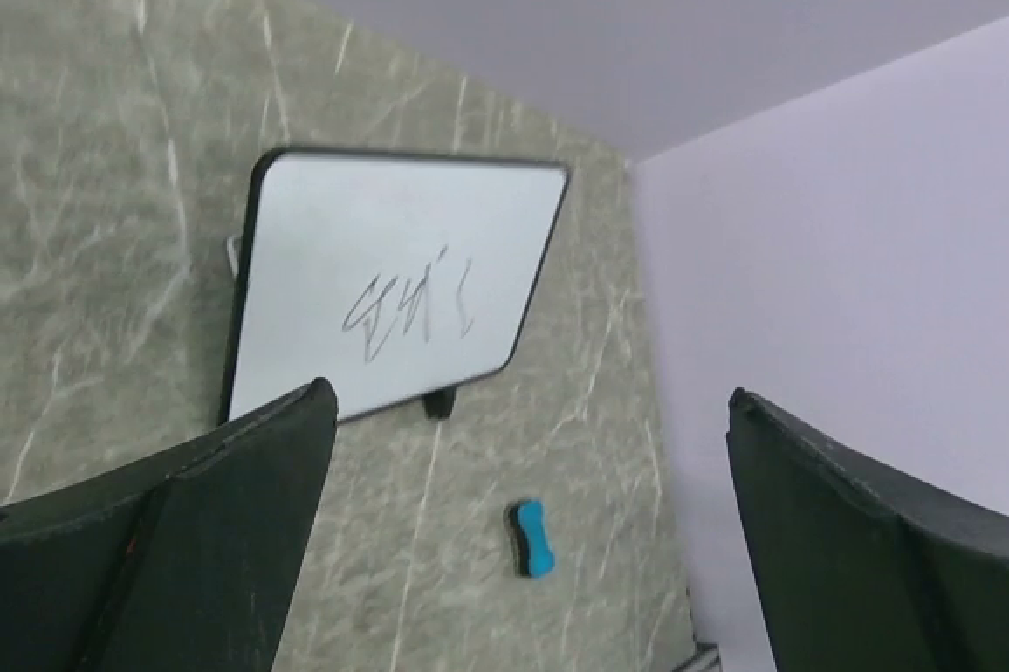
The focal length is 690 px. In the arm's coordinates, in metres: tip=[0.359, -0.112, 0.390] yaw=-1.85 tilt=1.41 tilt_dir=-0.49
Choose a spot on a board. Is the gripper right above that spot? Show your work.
Board: pixel (390, 267)
Spot straight below the gripper: (2, 524)
Gap right in the picture: about 0.147 m
Gap up in the picture: about 0.184 m
Picture right, in the arm's axes = (cos(yaw), sin(yaw)) = (cos(-1.85), sin(-1.85)) = (-0.276, -0.961)
Picture up, in the arm's axes = (-sin(yaw), cos(yaw)) = (0.961, -0.276)
Move = gap right * picture right + gap up * picture up = 0.147 * (-0.276, -0.961) + 0.184 * (0.961, -0.276) = (0.136, -0.192) m
Target = tip + move = (0.359, -0.112) + (0.136, -0.192) = (0.495, -0.304) m
Distance to move = sqrt(0.136^2 + (-0.192)^2) = 0.235 m
Lined up (within 0.02 m)? 0.235 >= 0.02, so no
